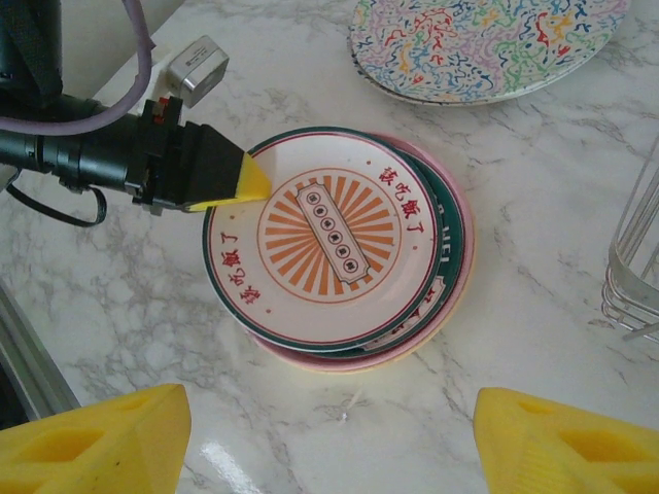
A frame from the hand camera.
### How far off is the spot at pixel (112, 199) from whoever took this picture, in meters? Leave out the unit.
0.481

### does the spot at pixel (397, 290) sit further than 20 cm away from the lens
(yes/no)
Yes

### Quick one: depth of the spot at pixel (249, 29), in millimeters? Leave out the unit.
537

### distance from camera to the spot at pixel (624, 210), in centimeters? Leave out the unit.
28.5

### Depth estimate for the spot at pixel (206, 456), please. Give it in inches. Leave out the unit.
12.3

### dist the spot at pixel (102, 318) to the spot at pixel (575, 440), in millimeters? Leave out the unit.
435

